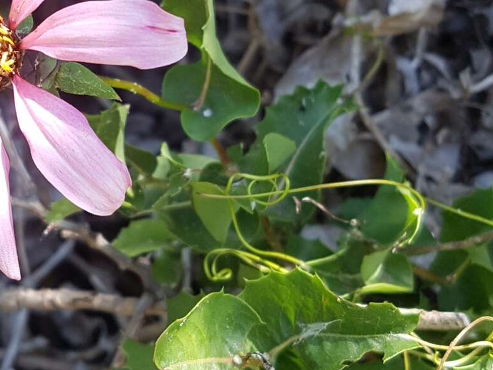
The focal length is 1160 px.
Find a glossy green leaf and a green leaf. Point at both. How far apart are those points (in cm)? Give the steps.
Glossy green leaf: pixel (206, 73), depth ~ 18.5 cm
Green leaf: pixel (321, 327), depth ~ 15.7 cm
Gap in the image plane ~ 3.8 cm
Depth gap = 18.5 - 15.7 = 2.8 cm
Straight-line distance = sqrt(gap in the image plane**2 + depth gap**2) = sqrt(3.8**2 + 2.8**2) = 4.7 cm
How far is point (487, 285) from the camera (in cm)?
18.7
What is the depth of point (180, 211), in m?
0.19
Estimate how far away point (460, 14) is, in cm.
23.2
